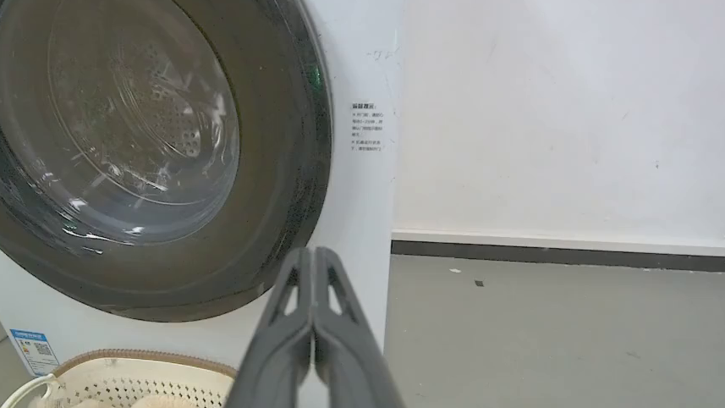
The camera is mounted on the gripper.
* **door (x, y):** column 281, row 190
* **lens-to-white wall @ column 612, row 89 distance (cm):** 84.9
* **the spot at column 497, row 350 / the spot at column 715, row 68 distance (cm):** 64.0
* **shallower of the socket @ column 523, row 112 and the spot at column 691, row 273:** Not in this picture
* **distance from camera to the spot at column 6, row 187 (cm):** 44.9
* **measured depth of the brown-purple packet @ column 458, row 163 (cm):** Not found
